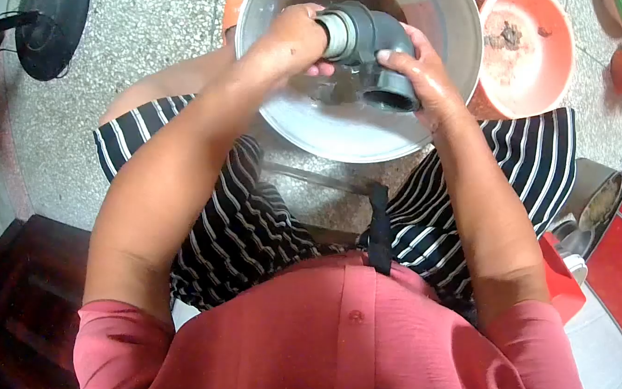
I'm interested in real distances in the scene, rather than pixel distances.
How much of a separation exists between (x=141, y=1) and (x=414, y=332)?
80.8 cm

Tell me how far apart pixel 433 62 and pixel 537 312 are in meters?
0.277

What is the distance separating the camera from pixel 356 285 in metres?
0.226

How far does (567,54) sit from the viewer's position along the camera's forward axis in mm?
461

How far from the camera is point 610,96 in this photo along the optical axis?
1.933ft

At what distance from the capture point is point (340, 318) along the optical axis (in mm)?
211

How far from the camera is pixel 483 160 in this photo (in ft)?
0.843

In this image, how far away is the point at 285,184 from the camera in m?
0.759

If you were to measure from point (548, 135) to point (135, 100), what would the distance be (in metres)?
0.491

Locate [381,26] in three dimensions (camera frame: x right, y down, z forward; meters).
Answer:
(0.071, -0.181, 0.262)

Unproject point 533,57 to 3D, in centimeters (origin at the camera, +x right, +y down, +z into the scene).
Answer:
(62.3, -39.4, 56.0)

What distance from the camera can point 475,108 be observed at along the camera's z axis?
0.662 m

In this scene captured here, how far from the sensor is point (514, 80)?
60.4 cm

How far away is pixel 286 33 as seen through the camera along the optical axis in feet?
0.691

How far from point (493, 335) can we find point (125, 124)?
379 mm

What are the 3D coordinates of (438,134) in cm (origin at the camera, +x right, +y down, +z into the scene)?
(14.0, -6.7, 29.0)
